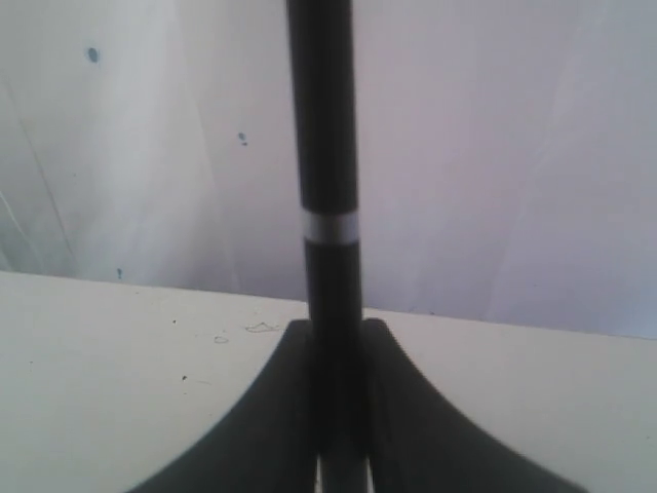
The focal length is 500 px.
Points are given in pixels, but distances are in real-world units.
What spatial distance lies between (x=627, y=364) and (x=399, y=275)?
0.184m

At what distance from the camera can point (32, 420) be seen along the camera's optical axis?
0.978ft

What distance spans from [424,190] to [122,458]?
0.882 feet

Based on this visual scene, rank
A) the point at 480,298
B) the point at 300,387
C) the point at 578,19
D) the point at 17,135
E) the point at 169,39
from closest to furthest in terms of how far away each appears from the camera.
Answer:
the point at 300,387 < the point at 578,19 < the point at 169,39 < the point at 17,135 < the point at 480,298

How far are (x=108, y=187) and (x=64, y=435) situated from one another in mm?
206

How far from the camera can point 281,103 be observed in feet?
1.145

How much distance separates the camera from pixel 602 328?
1.530ft

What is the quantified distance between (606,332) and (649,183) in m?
0.167

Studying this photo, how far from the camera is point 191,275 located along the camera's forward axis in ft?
1.555

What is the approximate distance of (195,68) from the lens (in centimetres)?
34.1

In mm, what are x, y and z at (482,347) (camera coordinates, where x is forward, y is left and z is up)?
(347, -106, -84)

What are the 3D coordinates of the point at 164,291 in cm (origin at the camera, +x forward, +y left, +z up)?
(37.3, 12.0, -4.9)

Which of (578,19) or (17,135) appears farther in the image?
(17,135)

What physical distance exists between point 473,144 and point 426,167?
0.038 m

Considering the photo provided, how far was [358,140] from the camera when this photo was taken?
36.7 cm

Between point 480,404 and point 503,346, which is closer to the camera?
point 480,404

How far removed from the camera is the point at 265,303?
0.368m

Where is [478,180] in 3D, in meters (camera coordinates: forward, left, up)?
(0.382, -0.114, 0.033)

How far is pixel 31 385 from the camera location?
0.314 meters

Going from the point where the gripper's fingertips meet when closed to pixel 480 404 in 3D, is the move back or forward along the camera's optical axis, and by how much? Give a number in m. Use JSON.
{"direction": "forward", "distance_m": 0.196}

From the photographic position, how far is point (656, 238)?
397 millimetres

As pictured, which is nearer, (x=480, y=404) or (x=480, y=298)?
(x=480, y=404)

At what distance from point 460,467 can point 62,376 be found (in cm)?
32.1

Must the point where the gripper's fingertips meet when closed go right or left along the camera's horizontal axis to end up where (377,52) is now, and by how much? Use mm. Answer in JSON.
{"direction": "right", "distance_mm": 30}

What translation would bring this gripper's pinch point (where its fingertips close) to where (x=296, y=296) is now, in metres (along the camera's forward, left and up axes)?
(0.358, 0.031, -0.034)

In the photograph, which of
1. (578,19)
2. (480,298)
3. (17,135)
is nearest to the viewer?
(578,19)

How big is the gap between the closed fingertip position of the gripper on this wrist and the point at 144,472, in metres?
0.214
